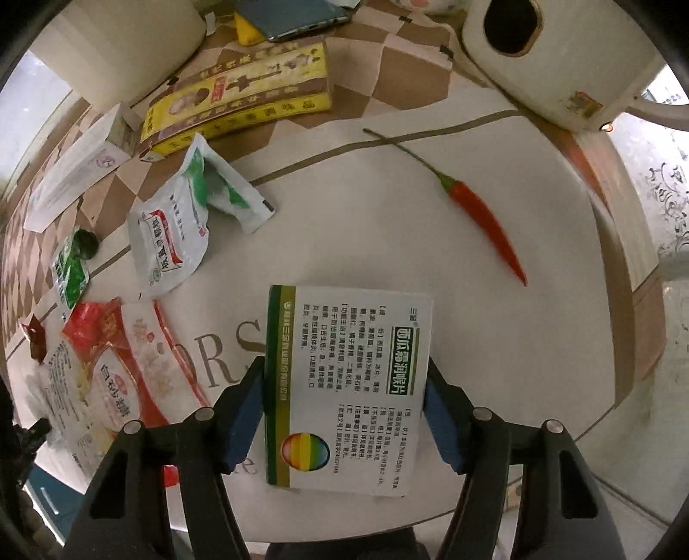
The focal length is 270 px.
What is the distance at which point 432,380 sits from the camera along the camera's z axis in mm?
90

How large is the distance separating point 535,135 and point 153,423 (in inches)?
11.87

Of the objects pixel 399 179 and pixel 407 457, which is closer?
pixel 407 457

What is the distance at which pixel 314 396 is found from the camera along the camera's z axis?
3.69 inches

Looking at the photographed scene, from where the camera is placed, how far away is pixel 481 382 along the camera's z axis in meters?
0.109

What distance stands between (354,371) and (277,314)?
0.036 meters

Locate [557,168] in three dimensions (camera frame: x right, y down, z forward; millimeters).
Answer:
(135, -77, 114)

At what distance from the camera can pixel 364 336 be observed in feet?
0.315

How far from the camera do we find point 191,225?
12.1 centimetres

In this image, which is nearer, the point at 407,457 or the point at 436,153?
the point at 407,457

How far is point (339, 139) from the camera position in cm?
12.1

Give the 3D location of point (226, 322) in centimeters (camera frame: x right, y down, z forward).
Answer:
(-5.7, 1.6, 12.1)

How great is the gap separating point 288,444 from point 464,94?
0.210m

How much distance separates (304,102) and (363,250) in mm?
94

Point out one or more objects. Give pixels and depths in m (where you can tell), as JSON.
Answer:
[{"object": "table", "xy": [387, 224], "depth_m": 0.117}, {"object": "white kettle", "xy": [555, 60]}, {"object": "cream tub", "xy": [125, 38]}, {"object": "green-and-white medicine box", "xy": [349, 387], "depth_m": 0.094}]

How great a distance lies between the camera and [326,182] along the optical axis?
120mm

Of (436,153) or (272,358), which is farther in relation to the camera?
(436,153)

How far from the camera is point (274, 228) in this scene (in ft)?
0.399
